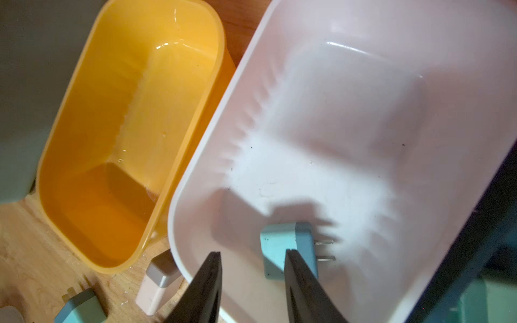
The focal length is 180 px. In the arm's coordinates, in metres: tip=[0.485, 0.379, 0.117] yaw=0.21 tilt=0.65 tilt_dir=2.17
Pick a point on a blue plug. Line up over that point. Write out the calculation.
Blue plug: at (278, 242)
Going straight down, the gripper lands at: (275, 229)
Gap right in the picture ≈ 0.003 m
Gap up in the picture ≈ -0.009 m
Picture right, in the arm's axes = (cos(yaw), sin(yaw)) = (cos(0.21), sin(0.21)) = (0.978, 0.208)
Picture up, in the arm's axes = (-sin(yaw), cos(yaw)) = (-0.208, 0.978)
Move = gap right × picture right + gap up × picture up = 0.003 × (0.978, 0.208) + (-0.009) × (-0.208, 0.978) = (0.005, -0.008) m
Goal = tip + move = (0.485, 0.379) + (0.005, -0.008) = (0.490, 0.371) m
Length of the move = √(0.005² + (-0.008)²) = 0.009 m
Already lined up (within 0.02 m)? 0.009 < 0.02, so yes
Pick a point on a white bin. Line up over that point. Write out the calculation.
White bin: at (363, 98)
Going straight down, the gripper lands at: (275, 229)
Gap right in the picture ≈ 0.081 m
Gap up in the picture ≈ 0.112 m
Picture right, in the arm's axes = (cos(yaw), sin(yaw)) = (cos(0.21), sin(0.21)) = (0.978, 0.208)
Picture up, in the arm's axes = (-sin(yaw), cos(yaw)) = (-0.208, 0.978)
Move = gap right × picture right + gap up × picture up = 0.081 × (0.978, 0.208) + 0.112 × (-0.208, 0.978) = (0.056, 0.126) m
Goal = tip + move = (0.485, 0.379) + (0.056, 0.126) = (0.541, 0.505) m
Length of the move = √(0.056² + 0.126²) = 0.138 m
Already lined up (within 0.02 m)? 0.138 ≥ 0.02, so no
